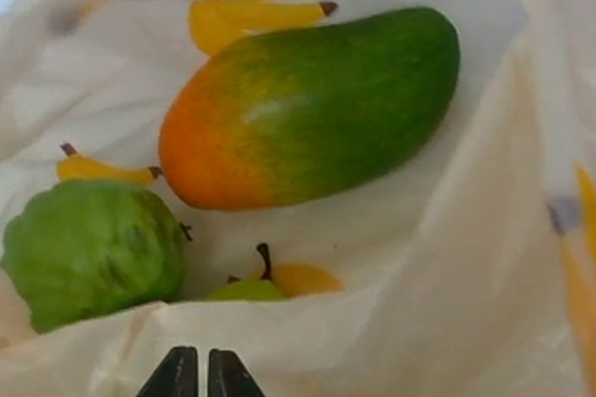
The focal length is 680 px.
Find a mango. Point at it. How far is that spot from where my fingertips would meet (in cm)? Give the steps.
Where the fingertips would meet: at (201, 363), depth ~ 14.9 cm
Mango: at (298, 116), depth ~ 23.3 cm
Forward = object depth - fingertip depth = 23.3 - 14.9 = 8.4 cm
Right of the fingertips ~ 3.3 cm
Down from the fingertips ~ -7.3 cm
Straight-line distance = sqrt(forward**2 + right**2 + down**2) = sqrt(8.4**2 + 3.3**2 + (-7.3)**2) = 11.6 cm
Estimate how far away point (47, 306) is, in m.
0.25
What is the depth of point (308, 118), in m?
0.23
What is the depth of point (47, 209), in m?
0.25
